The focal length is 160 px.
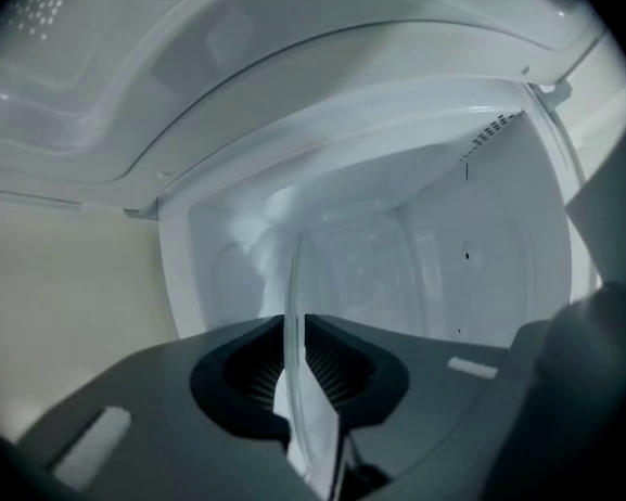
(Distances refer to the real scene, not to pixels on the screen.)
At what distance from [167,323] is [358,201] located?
10.04 inches

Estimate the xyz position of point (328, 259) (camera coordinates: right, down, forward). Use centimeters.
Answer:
(3.0, 1.8, 31.9)

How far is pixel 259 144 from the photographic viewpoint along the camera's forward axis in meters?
0.054

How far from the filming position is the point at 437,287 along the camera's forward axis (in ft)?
0.741

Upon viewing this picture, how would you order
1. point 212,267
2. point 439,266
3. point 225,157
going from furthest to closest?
point 439,266
point 212,267
point 225,157

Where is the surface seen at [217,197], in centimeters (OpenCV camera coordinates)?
(-4.7, -2.6, 7.1)

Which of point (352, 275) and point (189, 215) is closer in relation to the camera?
point (189, 215)

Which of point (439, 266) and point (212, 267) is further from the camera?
point (439, 266)

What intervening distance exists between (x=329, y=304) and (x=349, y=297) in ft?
0.140

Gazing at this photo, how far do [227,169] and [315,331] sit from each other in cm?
9.9

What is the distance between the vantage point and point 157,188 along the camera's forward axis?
5.6cm

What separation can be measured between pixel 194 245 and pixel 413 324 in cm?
36.7

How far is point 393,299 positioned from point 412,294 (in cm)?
3.8

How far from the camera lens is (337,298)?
322 mm

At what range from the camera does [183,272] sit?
0.234 feet

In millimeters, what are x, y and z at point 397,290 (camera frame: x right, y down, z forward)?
(161, 77, 295)

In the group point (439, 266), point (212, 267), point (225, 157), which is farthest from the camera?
point (439, 266)

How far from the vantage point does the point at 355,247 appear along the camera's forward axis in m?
0.306

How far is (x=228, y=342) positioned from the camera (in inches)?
2.61

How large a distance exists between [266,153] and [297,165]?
0.014 meters

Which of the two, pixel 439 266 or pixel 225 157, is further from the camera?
pixel 439 266

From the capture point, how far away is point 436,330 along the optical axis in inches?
9.21

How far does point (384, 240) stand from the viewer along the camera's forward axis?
0.292m
